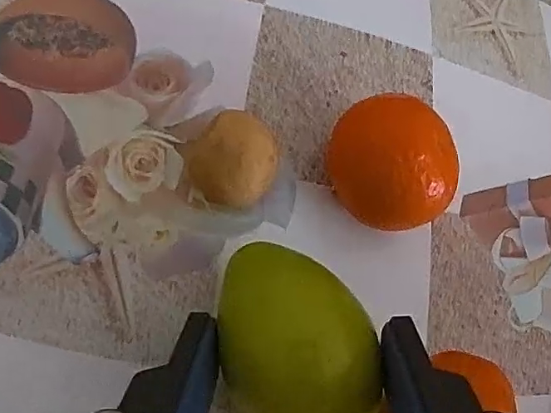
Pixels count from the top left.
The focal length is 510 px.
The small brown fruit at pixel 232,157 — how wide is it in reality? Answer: about 1.0 inches
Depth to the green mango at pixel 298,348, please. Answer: about 4.1 inches
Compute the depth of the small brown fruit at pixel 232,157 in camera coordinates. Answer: about 5.1 inches
